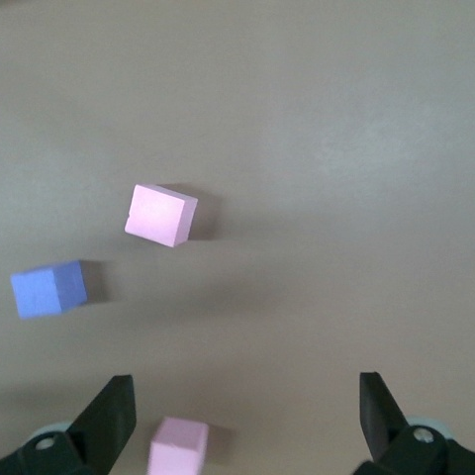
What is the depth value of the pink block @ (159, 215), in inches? Close to 18.0 inches.
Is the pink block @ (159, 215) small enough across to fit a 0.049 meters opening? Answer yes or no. no
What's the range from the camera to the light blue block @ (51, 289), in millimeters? Roughly 481 millimeters.
